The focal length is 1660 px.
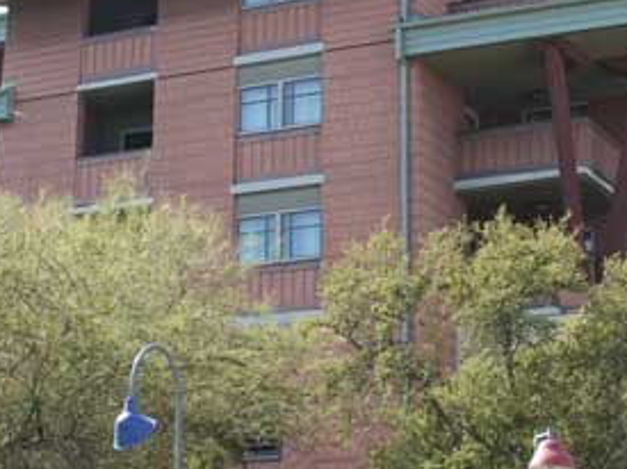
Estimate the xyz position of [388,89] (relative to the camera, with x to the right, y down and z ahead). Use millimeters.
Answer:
(1615, -3112, 35514)

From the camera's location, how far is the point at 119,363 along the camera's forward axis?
23.0 meters

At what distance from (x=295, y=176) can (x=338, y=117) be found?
1600mm

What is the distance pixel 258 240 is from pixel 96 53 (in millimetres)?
6789

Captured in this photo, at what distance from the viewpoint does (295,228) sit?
3594cm

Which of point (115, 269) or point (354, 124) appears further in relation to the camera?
point (354, 124)

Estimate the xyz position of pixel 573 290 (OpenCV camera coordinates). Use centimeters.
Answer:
(415, 89, 2631)

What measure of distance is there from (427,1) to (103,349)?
16.0 meters

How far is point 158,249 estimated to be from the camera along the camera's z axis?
1020 inches

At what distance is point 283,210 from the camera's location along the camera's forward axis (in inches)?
1425

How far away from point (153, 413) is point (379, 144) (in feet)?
42.1

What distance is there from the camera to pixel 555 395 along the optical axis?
2583cm

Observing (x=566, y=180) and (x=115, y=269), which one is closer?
(x=115, y=269)

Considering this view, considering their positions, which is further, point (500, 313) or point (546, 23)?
point (546, 23)

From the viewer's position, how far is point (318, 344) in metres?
27.4

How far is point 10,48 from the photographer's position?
40936 millimetres

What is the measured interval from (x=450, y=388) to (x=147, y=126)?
16.5m

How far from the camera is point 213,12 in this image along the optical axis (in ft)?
125

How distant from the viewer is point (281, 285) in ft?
117

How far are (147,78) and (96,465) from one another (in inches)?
677

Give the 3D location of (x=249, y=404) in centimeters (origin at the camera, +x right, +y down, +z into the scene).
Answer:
(-98, 261, 2564)
